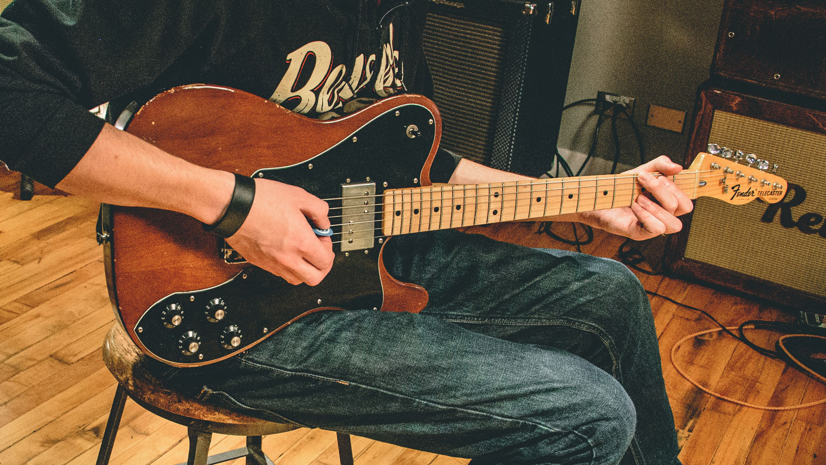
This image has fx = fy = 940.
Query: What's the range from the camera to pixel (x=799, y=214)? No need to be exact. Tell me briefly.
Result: From the lens, pixel (x=799, y=214) is about 2.1 metres away.
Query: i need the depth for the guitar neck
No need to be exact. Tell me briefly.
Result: Along the camera's viewing axis, the guitar neck is 1.4 metres out.
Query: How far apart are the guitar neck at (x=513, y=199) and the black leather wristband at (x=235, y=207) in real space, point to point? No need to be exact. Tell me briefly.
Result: From the guitar neck at (x=513, y=199) to the black leather wristband at (x=235, y=207) it is 0.4 metres.
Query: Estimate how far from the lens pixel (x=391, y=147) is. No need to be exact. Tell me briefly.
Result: The camera sees pixel (x=391, y=147) at a depth of 1.3 metres.
